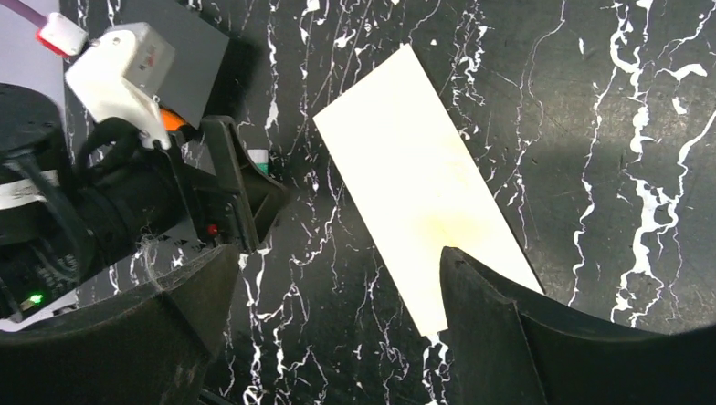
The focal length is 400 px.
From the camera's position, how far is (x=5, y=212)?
0.176 metres

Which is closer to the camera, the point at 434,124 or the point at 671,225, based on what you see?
the point at 671,225

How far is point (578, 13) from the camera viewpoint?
261mm

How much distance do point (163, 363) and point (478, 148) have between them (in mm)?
265

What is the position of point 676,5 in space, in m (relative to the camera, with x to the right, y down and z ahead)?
(0.192, -0.119, 0.238)

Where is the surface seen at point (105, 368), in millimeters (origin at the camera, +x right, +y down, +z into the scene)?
(-45, 30, 70)

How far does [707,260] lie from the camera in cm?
24.5

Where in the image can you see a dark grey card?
[181,50]

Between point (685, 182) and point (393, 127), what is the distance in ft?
0.663

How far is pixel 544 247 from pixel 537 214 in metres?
0.025

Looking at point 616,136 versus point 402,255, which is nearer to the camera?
point 616,136

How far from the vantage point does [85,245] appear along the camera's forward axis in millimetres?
214

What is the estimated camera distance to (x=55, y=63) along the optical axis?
22.24 inches

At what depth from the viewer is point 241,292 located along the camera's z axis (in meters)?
0.443

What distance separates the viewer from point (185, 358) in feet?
0.337

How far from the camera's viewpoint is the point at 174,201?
265 millimetres

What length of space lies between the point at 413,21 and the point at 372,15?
3.8 centimetres

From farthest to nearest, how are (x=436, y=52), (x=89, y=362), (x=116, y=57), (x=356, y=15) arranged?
(x=356, y=15) → (x=436, y=52) → (x=116, y=57) → (x=89, y=362)
